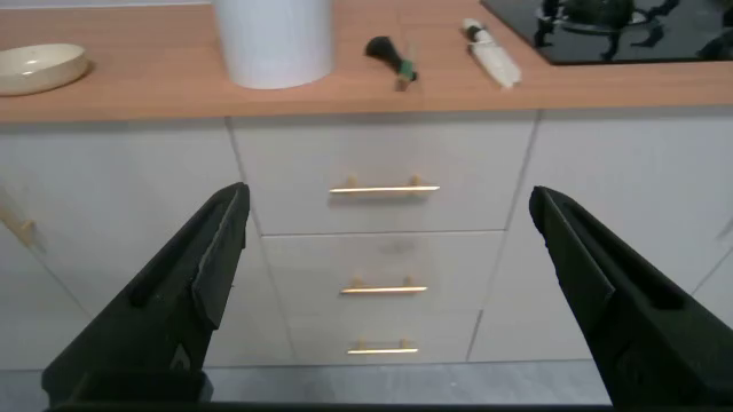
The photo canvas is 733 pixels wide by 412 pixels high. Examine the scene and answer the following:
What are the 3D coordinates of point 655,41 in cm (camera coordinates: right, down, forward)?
(40.8, -22.8, 52.0)

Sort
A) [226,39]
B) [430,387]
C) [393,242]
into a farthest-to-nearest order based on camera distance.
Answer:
[430,387]
[393,242]
[226,39]

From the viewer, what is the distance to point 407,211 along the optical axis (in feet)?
1.864

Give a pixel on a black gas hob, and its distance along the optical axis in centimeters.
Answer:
(607,23), 56.0 centimeters

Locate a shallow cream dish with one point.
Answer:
(40, 66)

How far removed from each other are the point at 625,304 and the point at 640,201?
566 mm

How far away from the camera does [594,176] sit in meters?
0.503

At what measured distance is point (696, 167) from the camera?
1.606 feet

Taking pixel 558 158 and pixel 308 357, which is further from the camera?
pixel 308 357

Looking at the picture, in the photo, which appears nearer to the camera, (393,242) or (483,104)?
(483,104)

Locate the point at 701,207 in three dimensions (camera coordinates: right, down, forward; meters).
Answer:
(0.487, 0.006, 0.536)

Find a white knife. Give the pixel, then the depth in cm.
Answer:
(490, 54), 48.7 cm

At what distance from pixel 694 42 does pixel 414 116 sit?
1.364ft

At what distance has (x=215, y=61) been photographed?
51.7 cm

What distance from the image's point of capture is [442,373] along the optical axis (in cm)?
89.4

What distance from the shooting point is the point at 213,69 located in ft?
1.629

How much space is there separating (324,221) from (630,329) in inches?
20.84

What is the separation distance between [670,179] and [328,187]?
470 mm

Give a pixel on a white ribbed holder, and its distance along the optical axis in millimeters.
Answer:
(273, 40), 429 millimeters

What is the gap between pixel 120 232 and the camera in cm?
60.6

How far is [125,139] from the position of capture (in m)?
0.483
